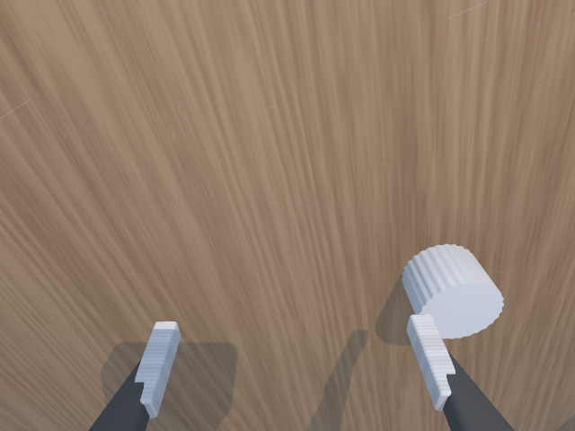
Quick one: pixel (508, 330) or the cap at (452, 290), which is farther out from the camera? Pixel (508, 330), I'd say.
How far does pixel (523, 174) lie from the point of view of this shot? 14.3 cm from the camera.
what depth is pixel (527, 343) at Around 20.5 cm.
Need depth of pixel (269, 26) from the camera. Approximately 11.1 cm.
